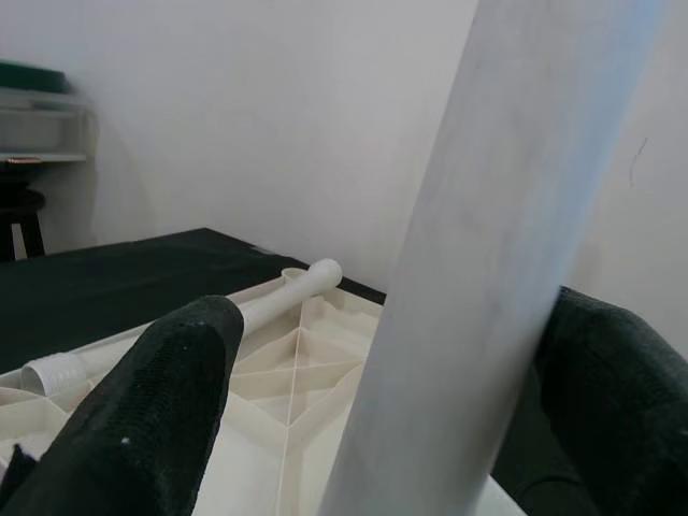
**Question:** The point at (x=641, y=27) vs the point at (x=297, y=215): is the first one farther from the camera? Reply YES or NO.
**Answer:** NO

**Question:** Distance of the point at (x=641, y=27) relative to the point at (x=452, y=277)?
**Answer:** approx. 5.1 centimeters

**Question:** does the point at (x=183, y=499) sit further than 12 centimeters away from the lens
Reply YES or NO.
**Answer:** NO

**Question:** What's the camera's distance to the point at (x=452, y=277)?
**Answer:** approx. 7.7 centimeters

**Question:** If I'm looking through this camera, how far away is the point at (x=409, y=353)?
**Answer:** approx. 8.2 centimeters

